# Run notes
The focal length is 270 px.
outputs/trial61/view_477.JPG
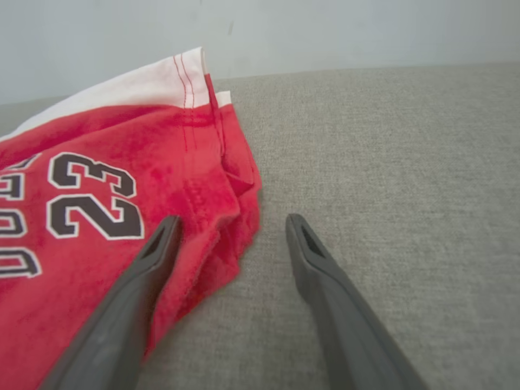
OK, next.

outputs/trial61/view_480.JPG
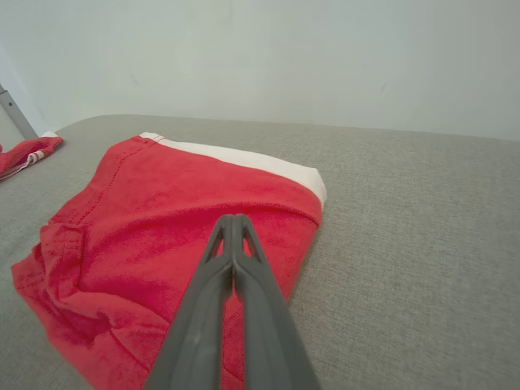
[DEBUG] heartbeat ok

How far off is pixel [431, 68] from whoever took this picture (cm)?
Its depth is about 38.6 cm.
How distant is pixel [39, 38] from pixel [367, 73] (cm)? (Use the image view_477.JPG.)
Close to 43.5 cm.
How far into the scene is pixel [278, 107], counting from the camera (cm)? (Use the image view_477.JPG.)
Pixel [278, 107] sits about 17.1 cm away.
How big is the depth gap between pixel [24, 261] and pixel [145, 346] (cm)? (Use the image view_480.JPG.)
Around 4.0 cm, I think.
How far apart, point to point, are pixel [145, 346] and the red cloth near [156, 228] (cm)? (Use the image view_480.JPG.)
Approximately 6.3 cm.
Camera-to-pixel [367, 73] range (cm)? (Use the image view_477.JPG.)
I'd estimate 19.8 cm.
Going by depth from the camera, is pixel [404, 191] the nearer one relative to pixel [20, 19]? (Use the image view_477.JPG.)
Yes.
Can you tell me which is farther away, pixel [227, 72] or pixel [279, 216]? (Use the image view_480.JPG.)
Pixel [227, 72] is farther.
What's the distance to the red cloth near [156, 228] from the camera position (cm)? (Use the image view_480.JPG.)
15.0 cm, roughly.
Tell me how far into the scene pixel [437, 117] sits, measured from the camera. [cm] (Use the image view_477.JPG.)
Estimated at 15.2 cm.
